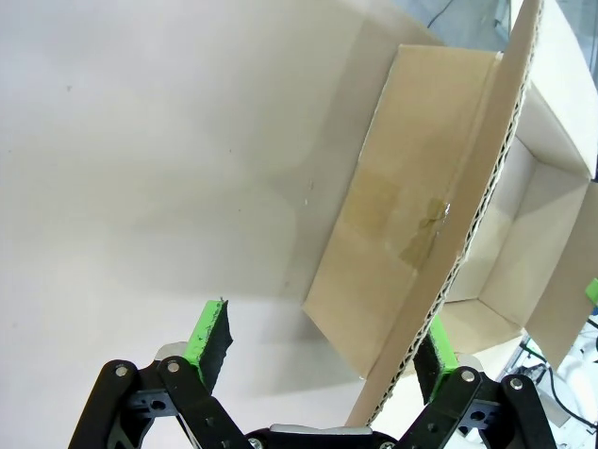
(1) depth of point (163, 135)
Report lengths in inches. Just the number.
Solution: 8.2
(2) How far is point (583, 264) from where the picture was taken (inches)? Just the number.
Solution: 13.9
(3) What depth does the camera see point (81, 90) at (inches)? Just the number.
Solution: 6.7
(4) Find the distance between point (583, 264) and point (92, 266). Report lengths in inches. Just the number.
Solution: 22.0
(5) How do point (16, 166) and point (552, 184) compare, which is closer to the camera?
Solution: point (16, 166)
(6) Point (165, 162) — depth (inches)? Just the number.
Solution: 8.5
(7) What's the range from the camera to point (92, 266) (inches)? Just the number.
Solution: 8.5
